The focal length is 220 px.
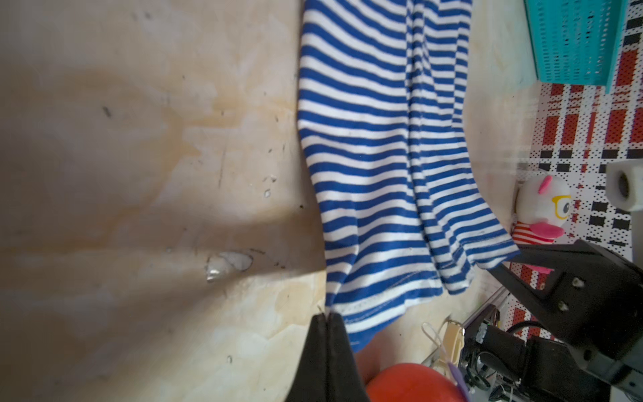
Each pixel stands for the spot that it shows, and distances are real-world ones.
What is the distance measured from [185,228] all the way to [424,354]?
317 mm

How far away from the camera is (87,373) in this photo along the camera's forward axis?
0.256ft

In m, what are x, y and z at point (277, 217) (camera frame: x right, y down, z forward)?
(-0.024, 0.009, 0.118)

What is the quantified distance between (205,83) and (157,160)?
1.31 inches

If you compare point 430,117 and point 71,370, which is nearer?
point 71,370

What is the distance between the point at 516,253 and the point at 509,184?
35.1cm

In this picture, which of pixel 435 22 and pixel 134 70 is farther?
pixel 435 22

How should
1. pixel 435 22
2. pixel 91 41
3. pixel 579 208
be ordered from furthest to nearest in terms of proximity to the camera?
pixel 579 208 > pixel 435 22 > pixel 91 41

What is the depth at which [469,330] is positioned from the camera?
1.264 ft

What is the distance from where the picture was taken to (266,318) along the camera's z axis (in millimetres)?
123

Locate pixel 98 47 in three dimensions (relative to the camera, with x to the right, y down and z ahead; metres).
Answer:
(-0.069, -0.044, 0.069)

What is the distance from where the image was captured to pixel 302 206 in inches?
4.99

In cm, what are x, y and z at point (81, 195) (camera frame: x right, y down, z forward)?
(-7.7, -0.1, 7.1)

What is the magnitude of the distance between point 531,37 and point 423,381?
570mm

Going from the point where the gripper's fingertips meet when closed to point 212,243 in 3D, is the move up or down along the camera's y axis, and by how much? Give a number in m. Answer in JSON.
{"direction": "up", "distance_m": 0.032}

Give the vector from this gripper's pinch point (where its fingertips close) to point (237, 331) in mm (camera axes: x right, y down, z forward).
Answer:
(-43, 12, 18)

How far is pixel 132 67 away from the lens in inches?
2.94

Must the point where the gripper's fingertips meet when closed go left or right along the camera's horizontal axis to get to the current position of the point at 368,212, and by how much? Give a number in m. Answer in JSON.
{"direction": "right", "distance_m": 0.027}

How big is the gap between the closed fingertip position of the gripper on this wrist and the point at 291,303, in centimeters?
4.3

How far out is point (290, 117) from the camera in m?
0.113

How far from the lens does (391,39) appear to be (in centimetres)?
13.9

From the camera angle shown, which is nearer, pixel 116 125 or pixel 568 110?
pixel 116 125

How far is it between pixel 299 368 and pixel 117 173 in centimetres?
8.4

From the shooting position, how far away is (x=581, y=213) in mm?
540

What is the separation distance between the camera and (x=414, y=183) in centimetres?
16.2

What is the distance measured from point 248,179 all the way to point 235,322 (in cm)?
6.6

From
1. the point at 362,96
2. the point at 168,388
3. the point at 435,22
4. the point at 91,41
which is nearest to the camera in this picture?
the point at 91,41
